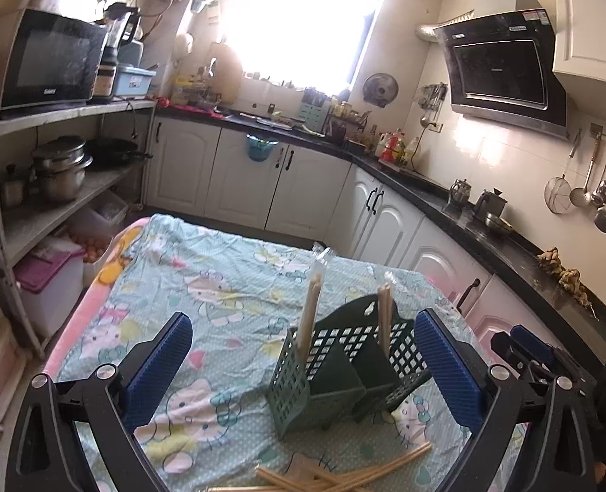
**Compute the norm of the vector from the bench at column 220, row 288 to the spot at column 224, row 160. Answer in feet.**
I get 4.1 feet.

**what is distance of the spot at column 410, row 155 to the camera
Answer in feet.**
That's 5.9 feet.

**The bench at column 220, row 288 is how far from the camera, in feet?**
Its depth is about 1.5 feet.

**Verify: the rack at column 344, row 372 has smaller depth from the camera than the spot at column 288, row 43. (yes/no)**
Yes

